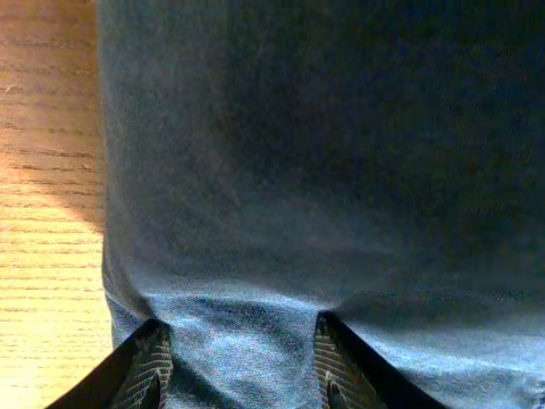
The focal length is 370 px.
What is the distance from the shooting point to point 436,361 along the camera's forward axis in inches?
4.84

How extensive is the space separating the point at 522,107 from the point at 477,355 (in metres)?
0.085

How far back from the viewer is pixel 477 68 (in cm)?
6.6

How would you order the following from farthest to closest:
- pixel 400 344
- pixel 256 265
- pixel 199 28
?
pixel 400 344, pixel 256 265, pixel 199 28

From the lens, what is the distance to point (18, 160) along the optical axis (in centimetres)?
7.2

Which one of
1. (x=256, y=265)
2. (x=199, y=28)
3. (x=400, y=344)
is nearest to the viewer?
(x=199, y=28)

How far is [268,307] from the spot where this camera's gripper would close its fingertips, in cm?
1.1

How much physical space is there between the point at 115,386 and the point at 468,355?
10.8 cm

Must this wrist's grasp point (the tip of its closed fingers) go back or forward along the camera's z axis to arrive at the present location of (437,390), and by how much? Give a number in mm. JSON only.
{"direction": "forward", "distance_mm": 43}

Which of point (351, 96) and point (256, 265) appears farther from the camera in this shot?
point (256, 265)

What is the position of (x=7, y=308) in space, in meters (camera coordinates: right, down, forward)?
(-0.074, 0.029, 0.097)

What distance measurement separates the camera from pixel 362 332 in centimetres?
10.9

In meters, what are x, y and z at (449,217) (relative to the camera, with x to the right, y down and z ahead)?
(0.039, 0.003, 0.086)

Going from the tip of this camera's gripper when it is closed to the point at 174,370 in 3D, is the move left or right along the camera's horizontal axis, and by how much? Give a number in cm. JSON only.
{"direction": "left", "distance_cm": 2.2}

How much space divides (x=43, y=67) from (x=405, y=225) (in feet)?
0.262

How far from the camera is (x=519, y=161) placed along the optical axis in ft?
0.259

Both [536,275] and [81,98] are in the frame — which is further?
[536,275]

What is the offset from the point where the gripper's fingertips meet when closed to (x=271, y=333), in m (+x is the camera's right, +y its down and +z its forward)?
(0.008, 0.003, 0.010)

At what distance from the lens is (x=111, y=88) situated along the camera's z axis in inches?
2.48

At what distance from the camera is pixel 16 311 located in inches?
3.86

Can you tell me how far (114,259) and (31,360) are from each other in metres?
0.060

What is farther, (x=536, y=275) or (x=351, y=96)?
(x=536, y=275)

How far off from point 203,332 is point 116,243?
0.036 meters

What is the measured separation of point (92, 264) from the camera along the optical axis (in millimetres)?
91

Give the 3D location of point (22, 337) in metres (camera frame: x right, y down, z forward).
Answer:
(-0.076, 0.040, 0.105)

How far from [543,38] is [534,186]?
3.3 centimetres

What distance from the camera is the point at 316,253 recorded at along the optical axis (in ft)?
0.288
